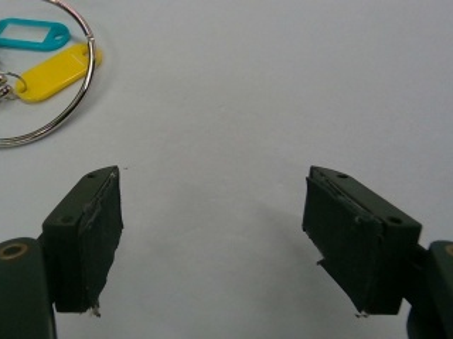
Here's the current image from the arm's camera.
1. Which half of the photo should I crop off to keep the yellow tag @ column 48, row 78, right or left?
right
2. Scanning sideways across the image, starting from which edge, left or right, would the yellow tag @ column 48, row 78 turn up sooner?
left
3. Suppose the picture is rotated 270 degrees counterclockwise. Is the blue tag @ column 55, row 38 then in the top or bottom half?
top
